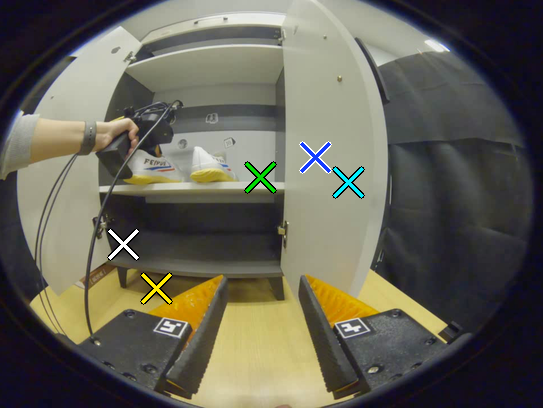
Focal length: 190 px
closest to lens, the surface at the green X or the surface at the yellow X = surface at the yellow X
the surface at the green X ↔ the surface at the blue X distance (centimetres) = 41.9
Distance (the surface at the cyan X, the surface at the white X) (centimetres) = 58.1
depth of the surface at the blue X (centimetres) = 21.0
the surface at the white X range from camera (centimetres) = 38.9
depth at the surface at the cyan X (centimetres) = 14.5
